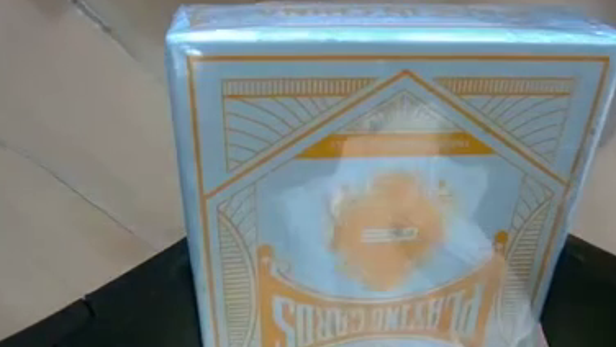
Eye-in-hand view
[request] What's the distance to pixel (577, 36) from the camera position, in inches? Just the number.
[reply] 2.9
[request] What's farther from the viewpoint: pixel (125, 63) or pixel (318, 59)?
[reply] pixel (125, 63)
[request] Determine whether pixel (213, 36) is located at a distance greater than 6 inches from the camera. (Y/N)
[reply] N.
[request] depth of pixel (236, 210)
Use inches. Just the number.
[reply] 3.2
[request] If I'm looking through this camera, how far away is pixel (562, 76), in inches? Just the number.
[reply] 2.9
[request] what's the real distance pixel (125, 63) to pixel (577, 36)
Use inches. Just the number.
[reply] 6.9
